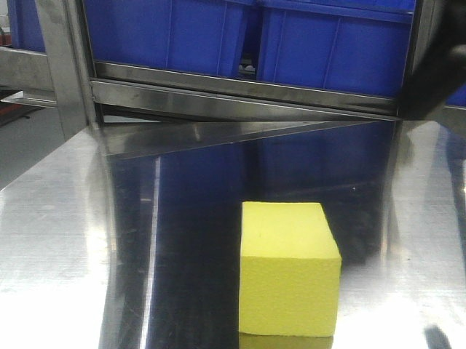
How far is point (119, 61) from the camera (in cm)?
70.6
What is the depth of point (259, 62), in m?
0.720
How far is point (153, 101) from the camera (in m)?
0.655
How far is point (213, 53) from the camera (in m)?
0.696
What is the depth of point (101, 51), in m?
0.709
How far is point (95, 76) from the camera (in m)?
0.671
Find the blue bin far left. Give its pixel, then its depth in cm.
(27, 30), 70.8 cm
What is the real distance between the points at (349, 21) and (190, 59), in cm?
30.6
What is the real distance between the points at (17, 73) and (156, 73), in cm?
26.7
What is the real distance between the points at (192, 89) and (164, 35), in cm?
11.7
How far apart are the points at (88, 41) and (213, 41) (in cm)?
22.8
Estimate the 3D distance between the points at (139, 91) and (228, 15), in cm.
21.8
